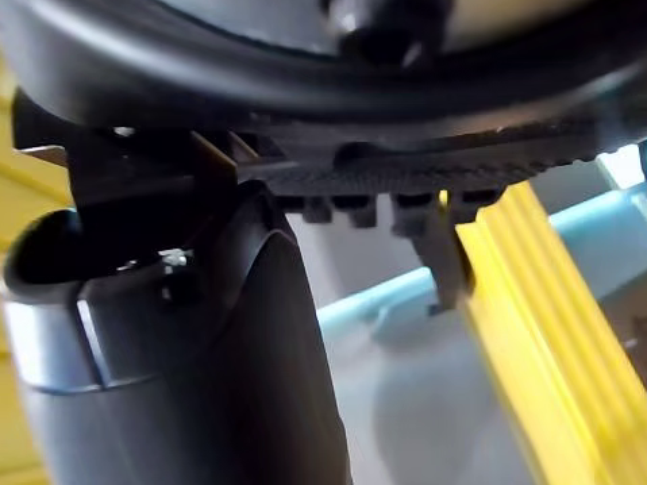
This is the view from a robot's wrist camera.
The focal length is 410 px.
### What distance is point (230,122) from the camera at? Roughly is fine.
About 6 centimetres.

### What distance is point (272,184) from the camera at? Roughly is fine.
About 9 centimetres.

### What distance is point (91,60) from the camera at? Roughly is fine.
About 6 centimetres.

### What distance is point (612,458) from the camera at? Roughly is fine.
About 22 centimetres.

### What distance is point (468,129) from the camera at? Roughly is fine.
About 6 centimetres.

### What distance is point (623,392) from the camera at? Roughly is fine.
About 22 centimetres.

